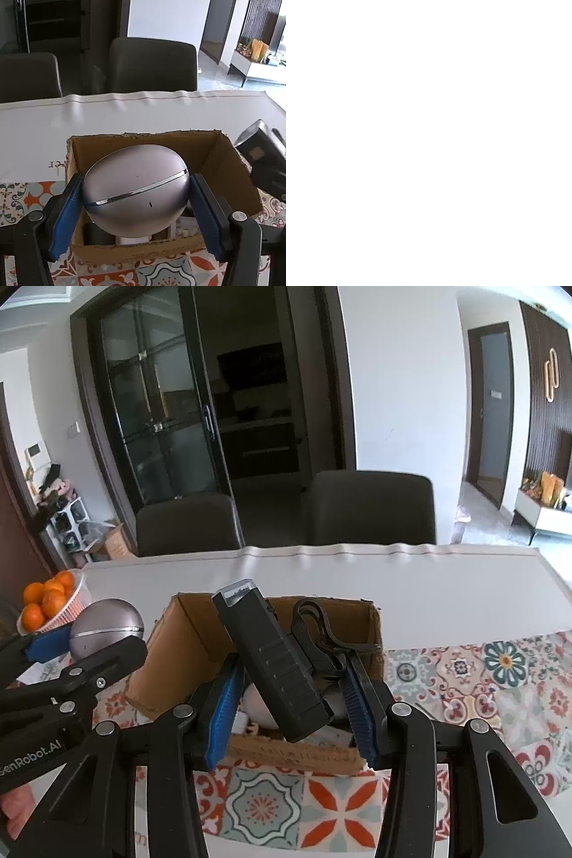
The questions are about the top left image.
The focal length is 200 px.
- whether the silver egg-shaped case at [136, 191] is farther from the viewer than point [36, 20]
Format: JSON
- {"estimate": false}
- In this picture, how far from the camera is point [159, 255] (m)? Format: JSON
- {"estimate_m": 0.264}
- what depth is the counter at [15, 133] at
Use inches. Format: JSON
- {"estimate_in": 17.6}
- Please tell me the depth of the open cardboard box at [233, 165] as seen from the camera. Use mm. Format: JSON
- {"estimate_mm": 282}
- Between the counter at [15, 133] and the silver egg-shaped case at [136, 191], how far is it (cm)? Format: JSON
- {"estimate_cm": 47.8}
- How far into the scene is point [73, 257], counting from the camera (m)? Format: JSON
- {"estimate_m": 0.282}
